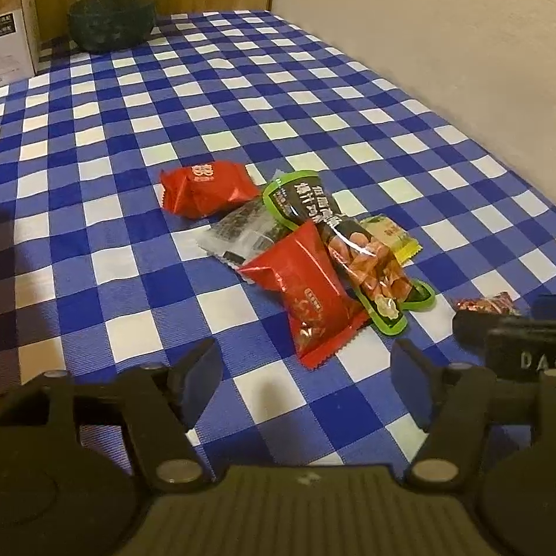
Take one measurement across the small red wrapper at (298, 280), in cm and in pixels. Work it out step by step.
Physical size ≈ 6.5 cm
Edges: (274, 244), (343, 345)
Size in pixels = √((343 − 274)² + (345 − 244)²) = 122 px
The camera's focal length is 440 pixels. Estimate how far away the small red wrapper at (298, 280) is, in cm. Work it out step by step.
Distance from the camera = focal length × physical size / size in pixels = 440 × 6.5 / 122 = 23.4 cm
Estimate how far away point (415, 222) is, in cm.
31.4
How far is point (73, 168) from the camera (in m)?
0.318
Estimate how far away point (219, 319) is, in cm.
23.4
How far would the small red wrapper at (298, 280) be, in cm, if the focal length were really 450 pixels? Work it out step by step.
Distance from the camera = focal length × physical size / size in pixels = 450 × 6.5 / 122 = 24.0 cm
